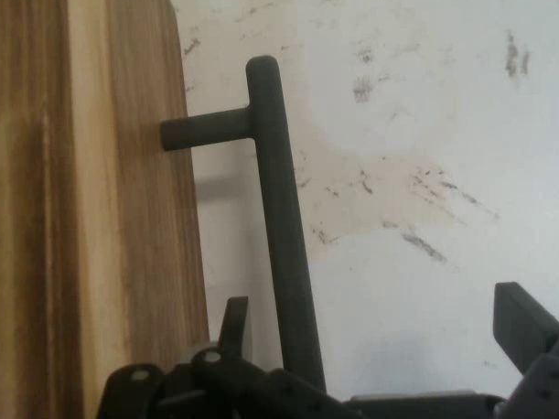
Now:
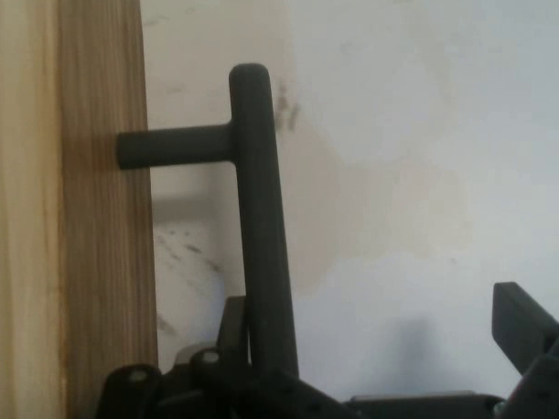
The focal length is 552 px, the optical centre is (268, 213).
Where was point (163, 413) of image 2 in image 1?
on the gripper
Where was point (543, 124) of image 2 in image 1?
out of view
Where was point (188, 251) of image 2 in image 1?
[444, 187]
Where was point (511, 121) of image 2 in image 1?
out of view
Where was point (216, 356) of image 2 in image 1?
on the gripper
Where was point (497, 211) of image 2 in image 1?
out of view
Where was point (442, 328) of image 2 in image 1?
out of view
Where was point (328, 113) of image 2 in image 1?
out of view
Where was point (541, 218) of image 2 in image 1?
out of view
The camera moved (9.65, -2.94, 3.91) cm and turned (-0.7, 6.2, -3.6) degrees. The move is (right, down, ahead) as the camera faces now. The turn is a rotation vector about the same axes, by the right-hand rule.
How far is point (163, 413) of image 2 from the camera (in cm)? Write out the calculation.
Same point in image 1: it moves with the camera, so can't triangulate
Estimated depth ≈ 11.6 cm
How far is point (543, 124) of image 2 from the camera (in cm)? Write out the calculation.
Same point in image 1: out of view, so can't triangulate
Estimated depth ≈ 26.5 cm
